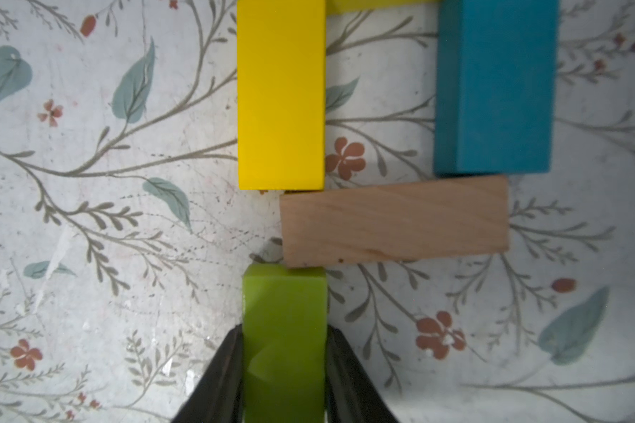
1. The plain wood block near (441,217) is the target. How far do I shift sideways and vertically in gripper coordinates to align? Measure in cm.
right: 5.1, up: 4.9
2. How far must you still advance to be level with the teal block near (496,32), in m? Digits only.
0.029
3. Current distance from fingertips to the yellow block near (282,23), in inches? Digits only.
4.3
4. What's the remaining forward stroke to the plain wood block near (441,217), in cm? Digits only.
0.7
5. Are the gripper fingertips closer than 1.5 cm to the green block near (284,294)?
nope
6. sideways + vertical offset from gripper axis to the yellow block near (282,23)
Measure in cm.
left: 0.3, up: 10.3
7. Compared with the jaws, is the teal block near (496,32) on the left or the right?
right
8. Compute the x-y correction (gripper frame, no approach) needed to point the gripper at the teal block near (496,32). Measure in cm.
right: 6.6, up: 10.0
